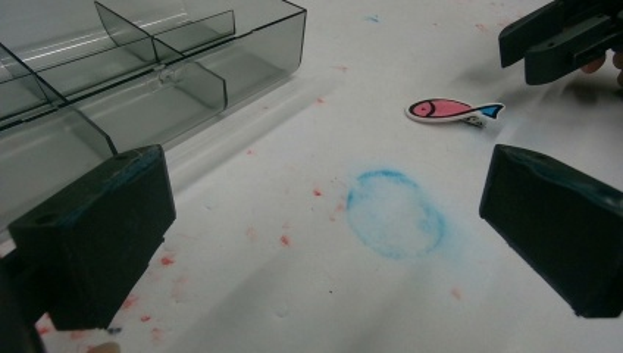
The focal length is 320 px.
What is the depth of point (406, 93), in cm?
21.3
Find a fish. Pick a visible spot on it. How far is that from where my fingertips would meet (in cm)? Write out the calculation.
Where the fingertips would meet: at (325, 162), depth: about 10.8 cm
Fish: at (440, 109), depth: about 19.7 cm
Forward = object depth - fingertip depth = 19.7 - 10.8 = 8.9 cm
Right of the fingertips: about 7.5 cm
Down from the fingertips: about -3.7 cm
Straight-line distance = sqrt(forward^2 + right^2 + down^2) = sqrt(8.9^2 + 7.5^2 + (-3.7)^2) = 12.2 cm
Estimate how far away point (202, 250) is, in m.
0.126
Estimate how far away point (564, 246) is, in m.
0.063
